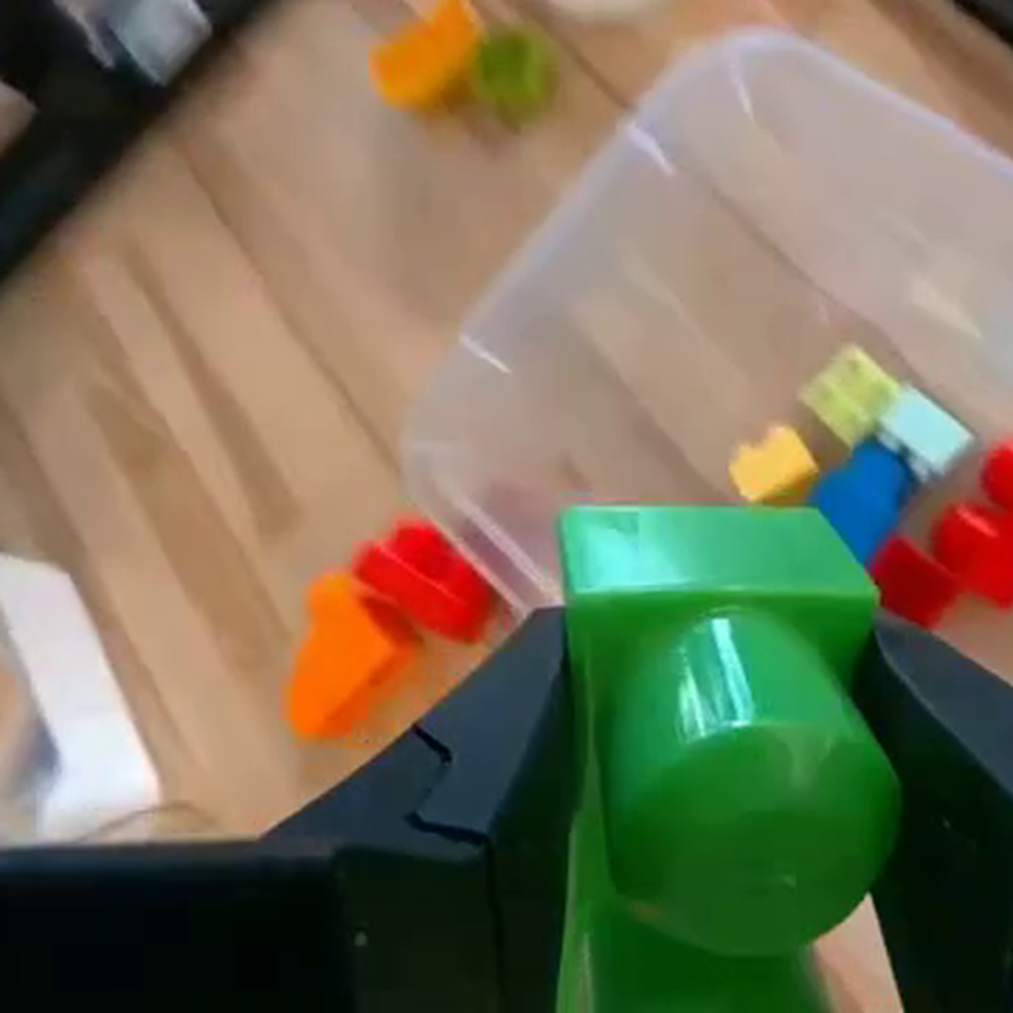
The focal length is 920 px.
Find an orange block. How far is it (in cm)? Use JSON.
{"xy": [361, 642], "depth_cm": 43.0}
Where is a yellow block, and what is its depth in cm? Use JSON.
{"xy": [772, 468], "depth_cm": 37.8}
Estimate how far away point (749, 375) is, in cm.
42.3
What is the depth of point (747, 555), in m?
0.100
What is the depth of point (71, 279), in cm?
57.9
